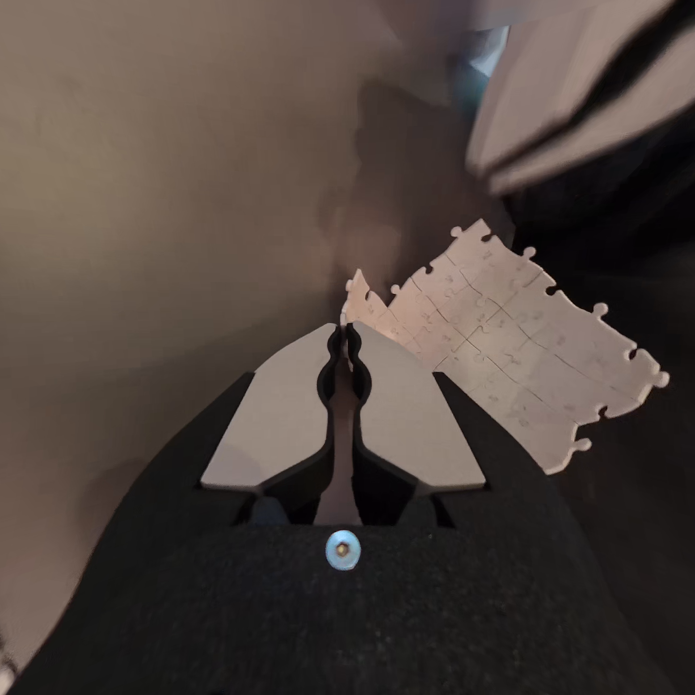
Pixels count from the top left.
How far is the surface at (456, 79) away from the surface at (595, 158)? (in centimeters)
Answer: Roughly 13.2 centimeters
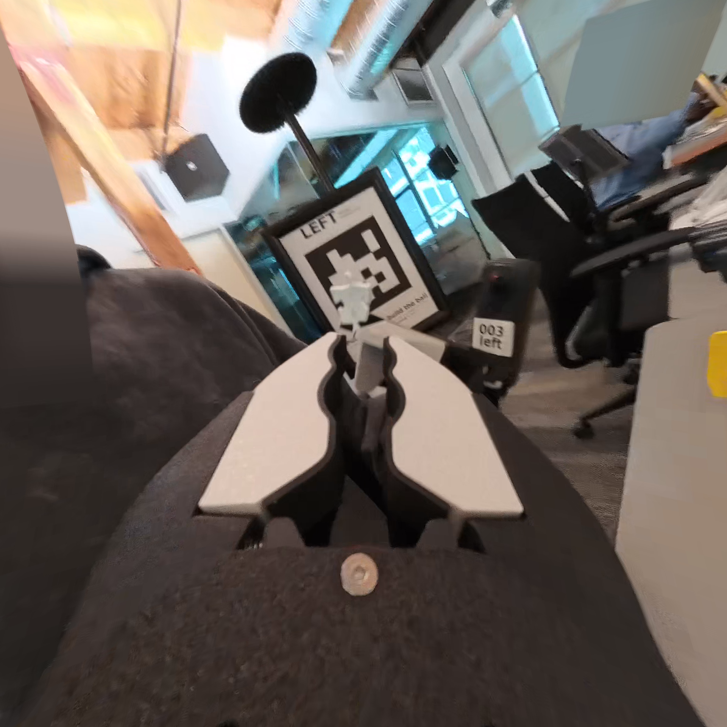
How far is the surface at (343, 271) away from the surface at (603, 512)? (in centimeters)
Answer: Roughly 108.2 centimeters
